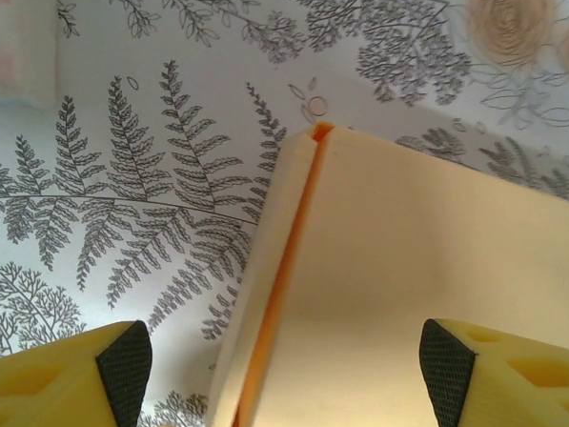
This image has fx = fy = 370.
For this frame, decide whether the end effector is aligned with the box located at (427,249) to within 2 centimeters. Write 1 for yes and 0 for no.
0
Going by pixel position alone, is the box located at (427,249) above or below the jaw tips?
above
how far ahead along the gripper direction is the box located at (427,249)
approx. 3.1 centimeters
